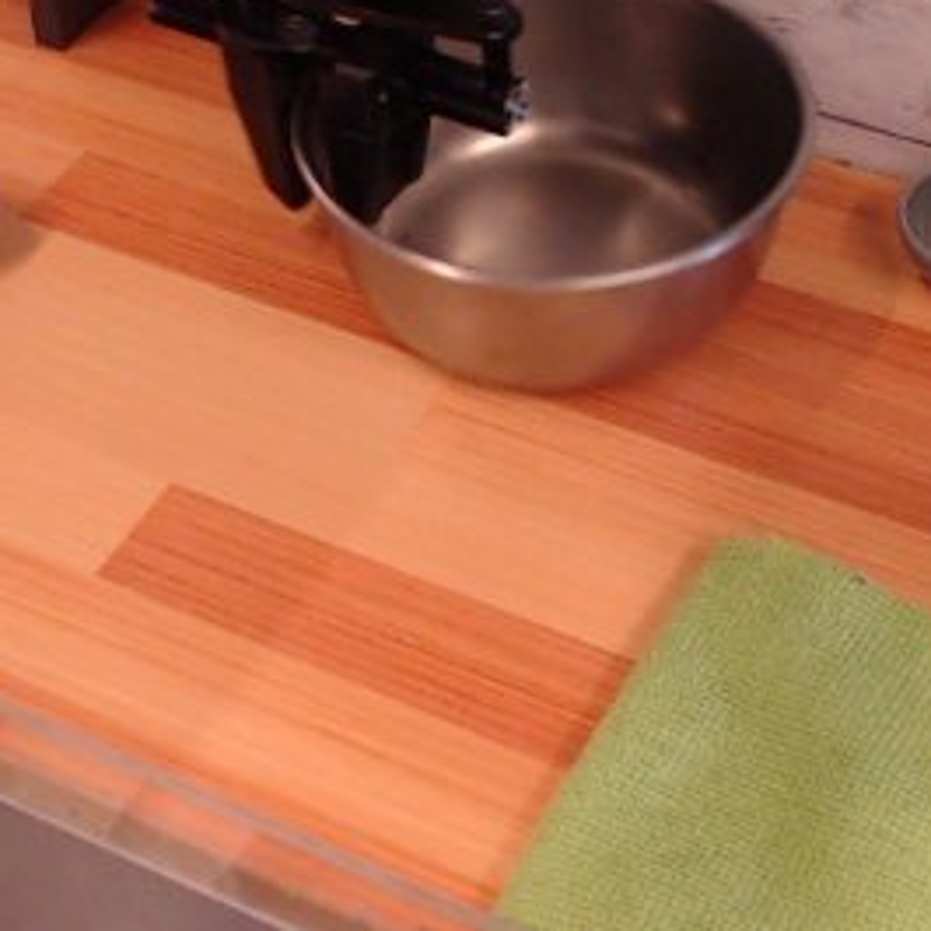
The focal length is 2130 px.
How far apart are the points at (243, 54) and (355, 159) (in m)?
0.04
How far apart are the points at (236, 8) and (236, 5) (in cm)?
0.1
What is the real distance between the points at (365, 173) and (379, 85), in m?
0.03
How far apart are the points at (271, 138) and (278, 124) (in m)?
0.004
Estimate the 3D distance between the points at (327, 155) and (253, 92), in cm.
3.8
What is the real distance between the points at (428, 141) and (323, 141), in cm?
3.1
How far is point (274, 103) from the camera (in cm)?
50.4
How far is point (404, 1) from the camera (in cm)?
46.9
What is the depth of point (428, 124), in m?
0.51
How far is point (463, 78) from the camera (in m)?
0.48
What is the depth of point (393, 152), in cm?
51.3
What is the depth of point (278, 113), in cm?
50.7
